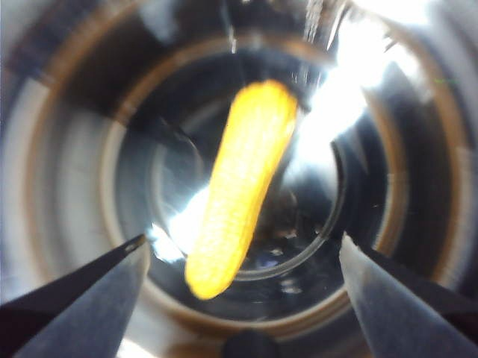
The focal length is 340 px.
### Does the TCP fall short of the corn at (240,187) after 0.07 metres along its heading?
A: Yes
B: No
B: No

